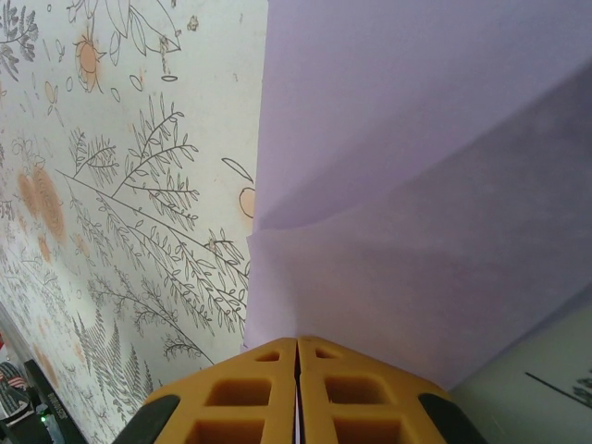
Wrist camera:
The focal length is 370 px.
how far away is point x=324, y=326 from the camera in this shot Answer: I'd estimate 0.086 metres.
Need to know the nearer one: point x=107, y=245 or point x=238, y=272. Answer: It looks like point x=238, y=272 is nearer.
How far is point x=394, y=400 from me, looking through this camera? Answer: 0.063 metres from the camera.
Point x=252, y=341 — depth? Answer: About 0.108 metres from the camera.
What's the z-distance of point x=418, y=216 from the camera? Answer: Around 0.063 metres.
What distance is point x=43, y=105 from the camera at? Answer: Somewhere near 0.173 metres.
